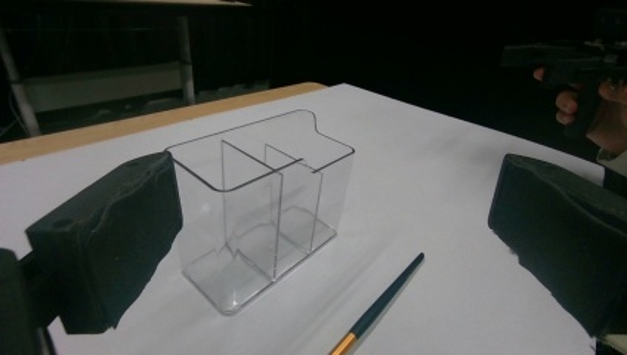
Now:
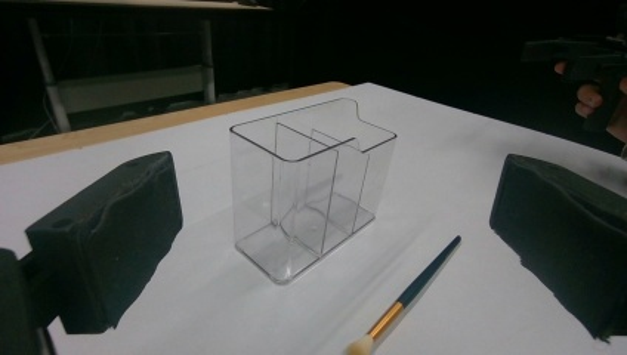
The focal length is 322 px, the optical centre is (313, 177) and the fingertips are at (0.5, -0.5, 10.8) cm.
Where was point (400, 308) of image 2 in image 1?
[353, 339]
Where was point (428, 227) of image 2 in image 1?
[392, 242]
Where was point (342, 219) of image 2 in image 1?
[300, 238]
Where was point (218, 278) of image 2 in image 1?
[160, 310]
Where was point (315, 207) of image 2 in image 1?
[273, 225]
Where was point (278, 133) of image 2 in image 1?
[224, 153]
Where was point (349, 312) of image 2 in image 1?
[299, 345]
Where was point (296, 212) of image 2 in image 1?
[251, 231]
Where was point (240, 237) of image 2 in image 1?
[188, 261]
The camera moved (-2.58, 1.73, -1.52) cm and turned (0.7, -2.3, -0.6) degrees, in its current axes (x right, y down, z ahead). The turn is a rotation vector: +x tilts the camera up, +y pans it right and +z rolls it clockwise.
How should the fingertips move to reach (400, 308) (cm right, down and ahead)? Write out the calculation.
Match in image 1: (353, 339)
Lens distortion: small
Without the rotation = (353, 339) rotated by (-0.7, 2.3, 0.6) degrees = (365, 345)
Disparity in y = 345 - 308 = 37 px
Pixels from centre = 345 - 177 = 168 px
Depth = (focal length * move down - pixels from centre * move ahead) / disparity = (322 * 1.73 - 168 * (-1.52)) / 37 = (557.06 - (-255.36)) / 37 = 812.42 / 37 = 22.0 cm
Right of the camera = (x - centre x) * depth / focal length = (400 - 313) * 22.0 / 322 = 5.9 cm
Down from the camera = (y - centre y) * depth / focal length = (308 - 177) * 22.0 / 322 = 9.0 cm
Offset = (right, down, depth) - fingertips = (5.9, 9.0, 22.0) - (0.5, -0.5, 10.8) = (5.4, 9.5, 11.2) cm
Would the fingertips close on that exact spot? no
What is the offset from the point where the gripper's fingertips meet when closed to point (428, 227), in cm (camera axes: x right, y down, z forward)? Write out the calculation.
Match in image 1: (392, 242)
Lens distortion: small
Without the rotation = (392, 242) rotated by (-0.7, 2.3, 0.6) degrees = (405, 248)
Disparity in x = 405 - 428 = -23 px
Pixels from centre = 405 - 313 = 92 px
Depth = (focal length * move right - pixels from centre * move ahead) / disparity = (322 * (-2.58) - 92 * (-1.52)) / (-23) = (-830.76 - (-139.84)) / (-23) = -690.92 / (-23) = 30.0 cm
Right of the camera = (x - centre x) * depth / focal length = (428 - 313) * 30.0 / 322 = 10.7 cm
Down from the camera = (y - centre y) * depth / focal length = (227 - 177) * 30.0 / 322 = 4.7 cm
Offset = (right, down, depth) - fingertips = (10.7, 4.7, 30.0) - (0.5, -0.5, 10.8) = (10.2, 5.2, 19.2) cm
Would the fingertips close on that exact spot? no
